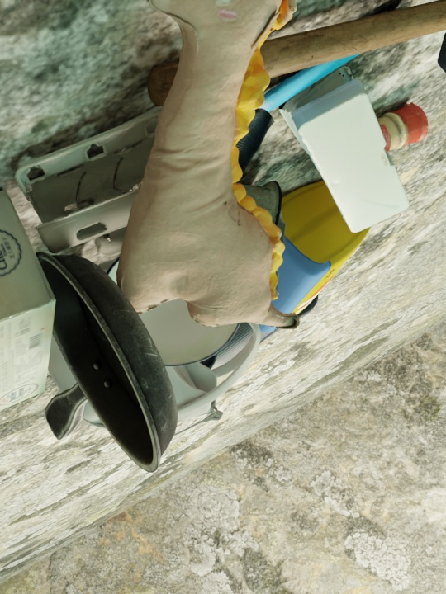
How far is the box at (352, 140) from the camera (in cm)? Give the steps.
Opposite edges: (313, 84), (392, 216)
Physical span ≈ 14.8 cm
Apparent span = √((392 − 313)² + (216 − 84)²) = 154 px
Focal length ≈ 760 px
Depth = focal length × physical span / apparent span = 760 × 14.8 / 154 = 73.0 cm
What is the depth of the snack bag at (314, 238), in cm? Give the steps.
Opposite edges: (307, 183), (307, 310)
Physical span ≈ 15.5 cm
Apparent span = 310 − 183 = 127 px
Depth = focal length × physical span / apparent span = 760 × 15.5 / 127 = 92.8 cm
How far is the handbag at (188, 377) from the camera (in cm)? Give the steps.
Opposite edges: (51, 427), (257, 326)
Physical span ≈ 23.0 cm
Apparent span = √((257 − 51)² + (427 − 326)²) = 229 px
Depth = focal length × physical span / apparent span = 760 × 23.0 / 229 = 76.3 cm
